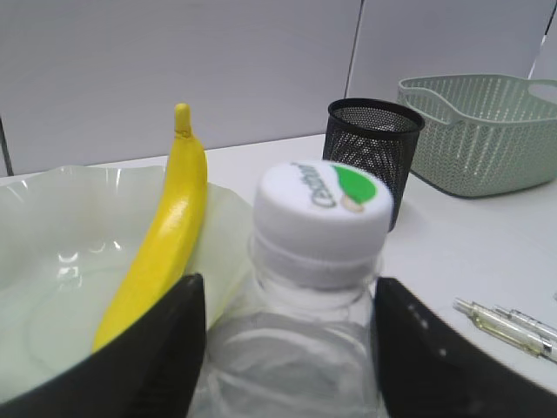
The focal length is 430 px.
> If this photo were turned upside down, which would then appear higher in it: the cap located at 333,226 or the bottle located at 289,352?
the bottle
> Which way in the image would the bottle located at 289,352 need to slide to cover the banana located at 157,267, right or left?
left
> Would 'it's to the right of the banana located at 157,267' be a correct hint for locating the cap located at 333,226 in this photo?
yes
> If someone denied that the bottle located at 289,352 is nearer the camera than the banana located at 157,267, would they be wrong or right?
wrong
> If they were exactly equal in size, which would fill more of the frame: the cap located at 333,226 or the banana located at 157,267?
the cap
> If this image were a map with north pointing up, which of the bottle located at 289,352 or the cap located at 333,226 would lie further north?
the cap
